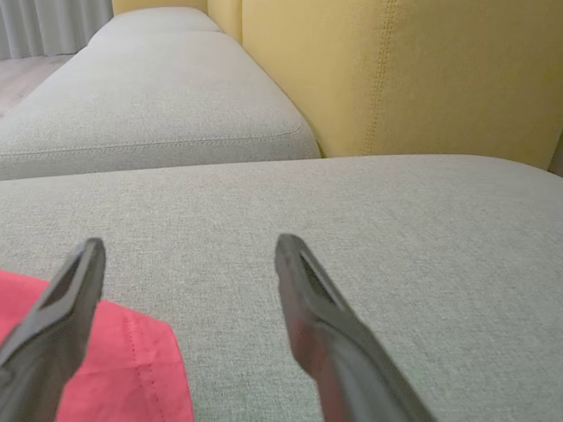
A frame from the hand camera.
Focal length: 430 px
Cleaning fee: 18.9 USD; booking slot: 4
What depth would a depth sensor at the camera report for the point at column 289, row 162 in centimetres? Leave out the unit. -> 47.6
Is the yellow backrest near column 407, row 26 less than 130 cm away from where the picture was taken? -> Yes
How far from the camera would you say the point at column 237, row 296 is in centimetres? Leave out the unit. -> 25.0
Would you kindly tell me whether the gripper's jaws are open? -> Yes, they are.
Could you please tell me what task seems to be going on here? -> Possibly picking up a cloth
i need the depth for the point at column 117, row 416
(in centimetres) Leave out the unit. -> 14.7
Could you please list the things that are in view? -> There is a grey and yellow sofa, a piece of pinkish-red fabric, two dark gripper fingers, and what looks like a pale curtain in the background.
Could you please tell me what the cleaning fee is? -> 18.9 USD
